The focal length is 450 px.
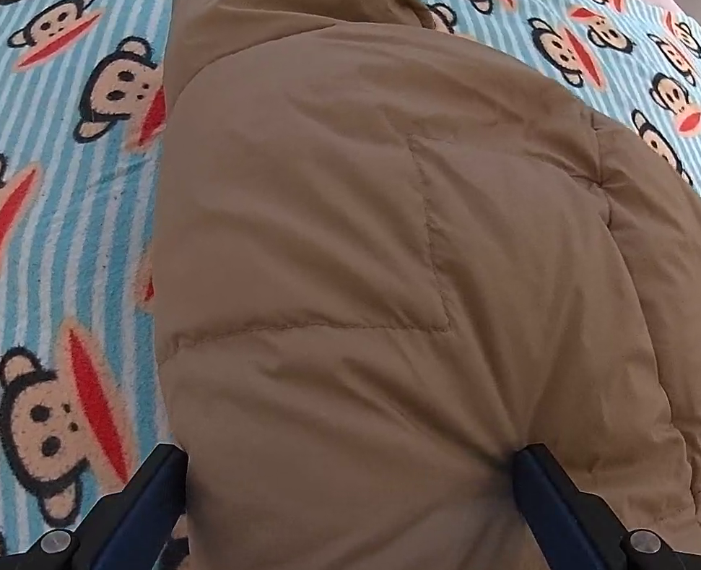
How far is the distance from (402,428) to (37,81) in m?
0.303

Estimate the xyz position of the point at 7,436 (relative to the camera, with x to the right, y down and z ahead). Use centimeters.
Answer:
(-15.9, 6.5, 15.1)

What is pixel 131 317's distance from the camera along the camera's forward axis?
184 mm

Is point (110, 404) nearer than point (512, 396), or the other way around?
point (512, 396)

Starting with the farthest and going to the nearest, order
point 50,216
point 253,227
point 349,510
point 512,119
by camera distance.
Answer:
point 50,216, point 512,119, point 253,227, point 349,510

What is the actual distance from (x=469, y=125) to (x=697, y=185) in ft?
1.083

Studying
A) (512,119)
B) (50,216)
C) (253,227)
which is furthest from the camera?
(50,216)

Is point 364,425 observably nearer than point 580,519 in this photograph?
No

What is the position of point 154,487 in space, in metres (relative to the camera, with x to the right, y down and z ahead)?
(-0.047, 0.048, 0.091)

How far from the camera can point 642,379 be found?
0.124 metres

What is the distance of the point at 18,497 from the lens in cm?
14.2

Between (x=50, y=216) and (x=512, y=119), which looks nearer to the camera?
(x=512, y=119)

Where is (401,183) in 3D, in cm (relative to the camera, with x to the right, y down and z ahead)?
(1.4, -2.9, 12.3)

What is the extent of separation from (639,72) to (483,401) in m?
0.436

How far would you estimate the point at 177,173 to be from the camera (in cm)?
13.6

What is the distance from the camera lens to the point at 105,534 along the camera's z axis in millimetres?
69

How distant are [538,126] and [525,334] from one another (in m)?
0.085

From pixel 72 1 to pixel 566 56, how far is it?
416 mm

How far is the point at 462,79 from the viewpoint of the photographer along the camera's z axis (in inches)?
5.70

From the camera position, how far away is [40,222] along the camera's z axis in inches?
7.47

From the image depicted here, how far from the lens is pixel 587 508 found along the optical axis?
3.13 inches

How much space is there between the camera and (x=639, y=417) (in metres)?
0.119

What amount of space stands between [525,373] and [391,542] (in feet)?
0.196
